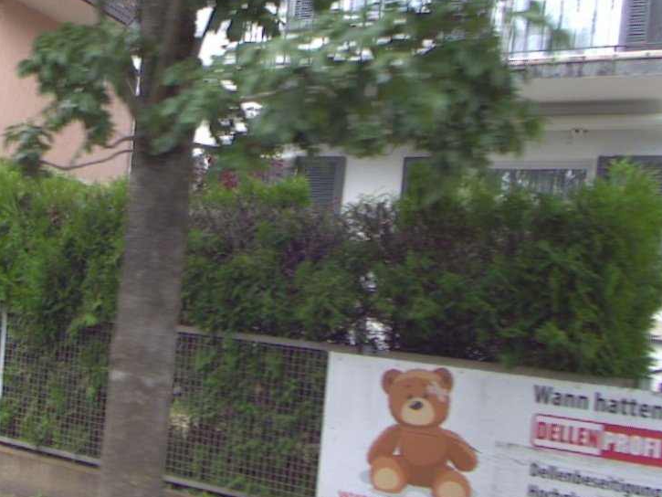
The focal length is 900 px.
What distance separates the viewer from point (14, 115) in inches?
699

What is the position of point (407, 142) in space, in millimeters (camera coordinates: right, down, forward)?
(205, -287, 2723)

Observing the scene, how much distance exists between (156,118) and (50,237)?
159 inches

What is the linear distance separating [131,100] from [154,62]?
16 centimetres

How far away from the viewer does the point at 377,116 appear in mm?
2151

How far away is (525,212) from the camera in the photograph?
5252mm

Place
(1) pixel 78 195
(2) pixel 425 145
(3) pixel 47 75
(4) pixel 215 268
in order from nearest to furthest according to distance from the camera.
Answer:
(3) pixel 47 75, (2) pixel 425 145, (4) pixel 215 268, (1) pixel 78 195

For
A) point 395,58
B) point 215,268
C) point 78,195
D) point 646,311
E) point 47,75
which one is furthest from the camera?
point 78,195

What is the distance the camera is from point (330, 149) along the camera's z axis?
8.48 ft

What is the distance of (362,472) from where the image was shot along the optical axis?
17.4 ft

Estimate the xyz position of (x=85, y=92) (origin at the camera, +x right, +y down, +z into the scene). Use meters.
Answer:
(-0.66, -0.41, 2.39)

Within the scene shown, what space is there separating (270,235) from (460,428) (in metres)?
1.58

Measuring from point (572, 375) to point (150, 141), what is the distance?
3.04 metres

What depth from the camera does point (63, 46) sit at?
91.3 inches

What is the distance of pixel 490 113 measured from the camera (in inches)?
98.8

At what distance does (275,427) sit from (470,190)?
3.13m

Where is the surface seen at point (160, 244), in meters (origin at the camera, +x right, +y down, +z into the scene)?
(-0.53, -0.02, 2.81)

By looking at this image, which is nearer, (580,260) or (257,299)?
(580,260)

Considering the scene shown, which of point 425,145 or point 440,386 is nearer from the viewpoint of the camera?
point 425,145

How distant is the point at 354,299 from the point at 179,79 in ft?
10.2

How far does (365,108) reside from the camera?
2.07 metres

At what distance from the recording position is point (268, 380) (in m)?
5.63

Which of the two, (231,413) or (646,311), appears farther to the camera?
(231,413)
